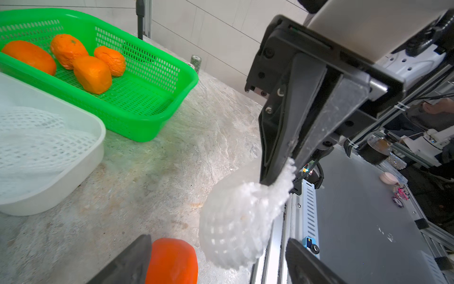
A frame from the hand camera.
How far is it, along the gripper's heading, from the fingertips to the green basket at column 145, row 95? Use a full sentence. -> The remaining forward travel before the fingers are even with the green basket at column 145, row 95 is 15.5 inches.
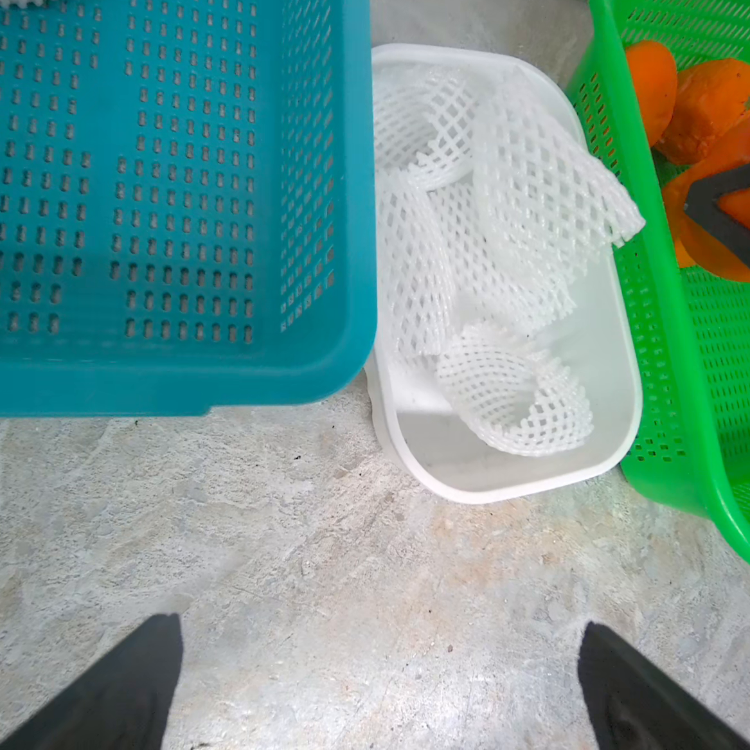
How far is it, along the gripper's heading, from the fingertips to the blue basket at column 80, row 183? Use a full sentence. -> The remaining forward travel before the fingers are even with the blue basket at column 80, row 183 is 7.9 inches.
